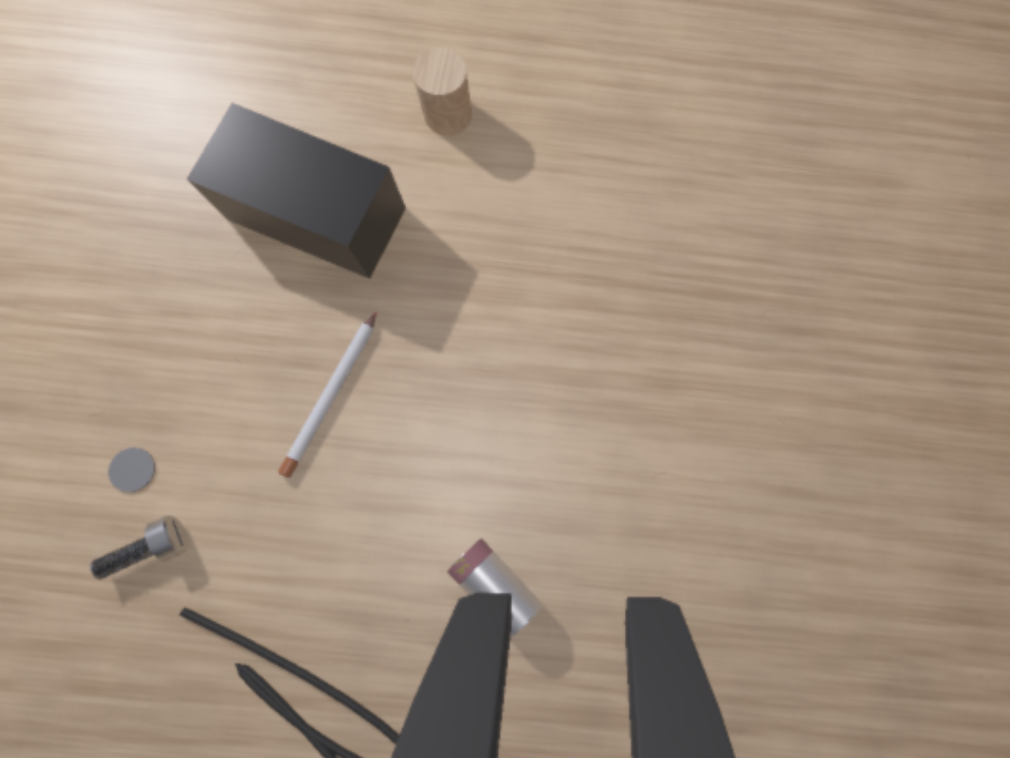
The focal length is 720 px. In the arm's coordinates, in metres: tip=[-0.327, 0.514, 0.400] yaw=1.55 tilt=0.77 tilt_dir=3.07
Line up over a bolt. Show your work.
Bolt: pixel (156, 541)
Spot straight below the gripper: (541, 543)
Offset right in the picture: about -0.206 m
Offset up in the picture: about -0.003 m
Picture right, in the arm's axes = (cos(yaw), sin(yaw)) = (cos(1.55), sin(1.55)) = (0.021, 1.000)
Picture up, in the arm's axes = (-sin(yaw), cos(yaw)) = (-1.000, 0.021)
Move = offset right * picture right + offset up * picture up = -0.206 * (0.021, 1.000) + (-0.003) * (-1.000, 0.021) = (-0.001, -0.206) m
Goal = tip + move = (-0.327, 0.514) + (-0.001, -0.206) = (-0.328, 0.308) m
Distance to move = sqrt((-0.001)^2 + (-0.206)^2) = 0.206 m
Lined up to begin with (within 0.02 m)? 0.206 >= 0.02, so no
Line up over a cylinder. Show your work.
Cylinder: pixel (442, 90)
Spot straight below the gripper: (541, 543)
Offset right in the picture: about -0.069 m
Offset up in the picture: about 0.261 m
Picture right, in the arm's axes = (cos(yaw), sin(yaw)) = (cos(1.55), sin(1.55)) = (0.021, 1.000)
Picture up, in the arm's axes = (-sin(yaw), cos(yaw)) = (-1.000, 0.021)
Move = offset right * picture right + offset up * picture up = -0.069 * (0.021, 1.000) + 0.261 * (-1.000, 0.021) = (-0.262, -0.064) m
Goal = tip + move = (-0.327, 0.514) + (-0.262, -0.064) = (-0.589, 0.450) m
Distance to move = sqrt((-0.262)^2 + (-0.064)^2) = 0.270 m
Lined up to begin with (within 0.02 m)? 0.270 >= 0.02, so no
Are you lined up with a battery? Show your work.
Battery: pixel (495, 578)
Spot straight below the gripper: (541, 543)
Offset right in the picture: about -0.025 m
Offset up in the picture: about -0.019 m
Picture right, in the arm's axes = (cos(yaw), sin(yaw)) = (cos(1.55), sin(1.55)) = (0.021, 1.000)
Picture up, in the arm's axes = (-sin(yaw), cos(yaw)) = (-1.000, 0.021)
Move = offset right * picture right + offset up * picture up = -0.025 * (0.021, 1.000) + (-0.019) * (-1.000, 0.021) = (0.018, -0.025) m
Goal = tip + move = (-0.327, 0.514) + (0.018, -0.025) = (-0.309, 0.489) m
Distance to move = sqrt(0.018^2 + (-0.025)^2) = 0.031 m
Lined up (within 0.02 m)? 0.031 >= 0.02, so no
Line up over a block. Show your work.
Block: pixel (300, 190)
Spot straight below the gripper: (541, 543)
Offset right in the picture: about -0.141 m
Offset up in the picture: about 0.188 m
Picture right, in the arm's axes = (cos(yaw), sin(yaw)) = (cos(1.55), sin(1.55)) = (0.021, 1.000)
Picture up, in the arm's axes = (-sin(yaw), cos(yaw)) = (-1.000, 0.021)
Move = offset right * picture right + offset up * picture up = -0.141 * (0.021, 1.000) + 0.188 * (-1.000, 0.021) = (-0.191, -0.137) m
Goal = tip + move = (-0.327, 0.514) + (-0.191, -0.137) = (-0.518, 0.377) m
Distance to move = sqrt((-0.191)^2 + (-0.137)^2) = 0.235 m
Lined up to begin with (within 0.02 m)? 0.235 >= 0.02, so no
